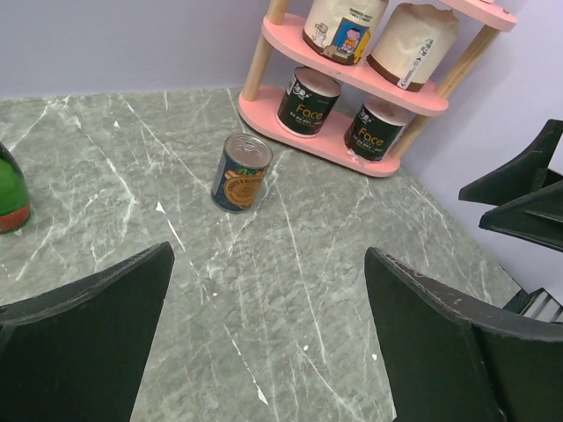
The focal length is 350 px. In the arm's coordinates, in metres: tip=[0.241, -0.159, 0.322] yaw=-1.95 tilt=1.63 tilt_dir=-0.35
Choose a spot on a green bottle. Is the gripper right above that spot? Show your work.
Green bottle: pixel (14, 197)
Where the gripper would land: (175, 415)
Offset right in the picture ≈ -0.234 m
Offset up in the picture ≈ 0.187 m
Picture right, in the arm's axes = (cos(yaw), sin(yaw)) = (cos(-1.95), sin(-1.95)) = (-0.370, -0.929)
Picture up, in the arm's axes = (-sin(yaw), cos(yaw)) = (0.929, -0.370)
Move = offset right · picture right + offset up · picture up = -0.234 · (-0.370, -0.929) + 0.187 · (0.929, -0.370) = (0.260, 0.148) m
Target = tip + move = (0.241, -0.159) + (0.260, 0.148) = (0.501, -0.011) m
Distance to move = √(0.260² + 0.148²) = 0.299 m
Lined up (within 0.02 m)? 0.299 ≥ 0.02, so no
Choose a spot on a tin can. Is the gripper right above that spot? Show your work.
Tin can: pixel (244, 160)
Where the gripper would land: (175, 415)
Offset right in the picture ≈ 0.017 m
Offset up in the picture ≈ 0.303 m
Picture right, in the arm's axes = (cos(yaw), sin(yaw)) = (cos(-1.95), sin(-1.95)) = (-0.370, -0.929)
Picture up, in the arm's axes = (-sin(yaw), cos(yaw)) = (0.929, -0.370)
Move = offset right · picture right + offset up · picture up = 0.017 · (-0.370, -0.929) + 0.303 · (0.929, -0.370) = (0.275, -0.128) m
Target = tip + move = (0.241, -0.159) + (0.275, -0.128) = (0.516, -0.287) m
Distance to move = √(0.275² + (-0.128)²) = 0.303 m
Lined up (within 0.02 m)? 0.303 ≥ 0.02, so no
